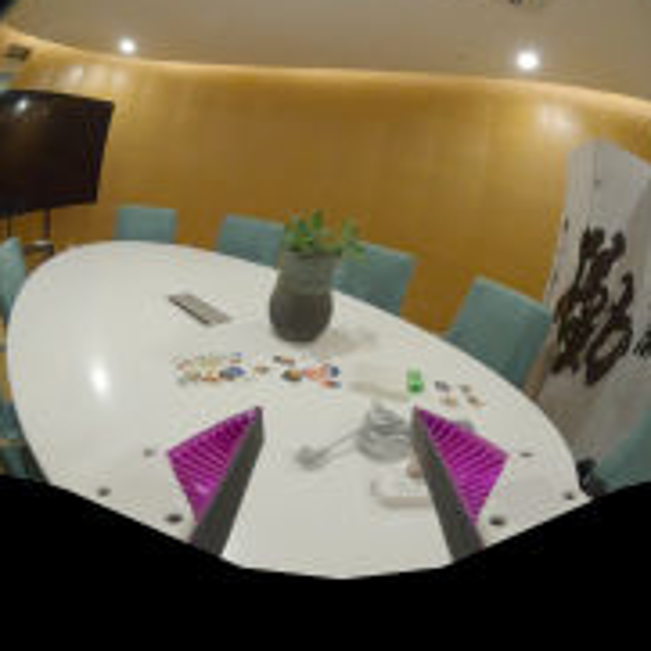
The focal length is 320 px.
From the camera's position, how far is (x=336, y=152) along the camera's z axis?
299.2cm

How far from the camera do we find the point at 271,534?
385mm

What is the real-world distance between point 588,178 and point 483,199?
4.622 feet

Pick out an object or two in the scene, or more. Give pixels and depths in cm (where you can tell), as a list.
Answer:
- white charger (401, 490): 46.6 cm
- coiled pale cable (365, 433)
- potted plant (311, 278): 89.0 cm
- dark screen (37, 152)
- calligraphy banner (649, 314)
- white oval table (102, 343): 70.9 cm

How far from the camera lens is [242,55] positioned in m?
2.133

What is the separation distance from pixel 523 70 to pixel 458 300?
7.148 feet

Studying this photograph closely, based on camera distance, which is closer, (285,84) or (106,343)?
(106,343)

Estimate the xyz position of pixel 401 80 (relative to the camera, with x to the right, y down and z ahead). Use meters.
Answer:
(0.743, -2.458, 2.405)

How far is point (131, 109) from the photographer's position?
2302 millimetres

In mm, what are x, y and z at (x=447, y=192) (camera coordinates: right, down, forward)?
(1092, -1175, 2485)

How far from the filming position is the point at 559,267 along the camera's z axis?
131.6cm

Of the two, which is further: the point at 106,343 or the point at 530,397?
the point at 530,397

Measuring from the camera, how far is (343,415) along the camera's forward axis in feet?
2.268

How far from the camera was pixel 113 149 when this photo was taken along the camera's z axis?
241.6cm

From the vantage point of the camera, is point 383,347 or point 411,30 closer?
point 383,347

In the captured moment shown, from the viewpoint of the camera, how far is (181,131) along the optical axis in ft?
8.851

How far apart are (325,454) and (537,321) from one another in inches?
44.26

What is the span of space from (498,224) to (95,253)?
2972 mm
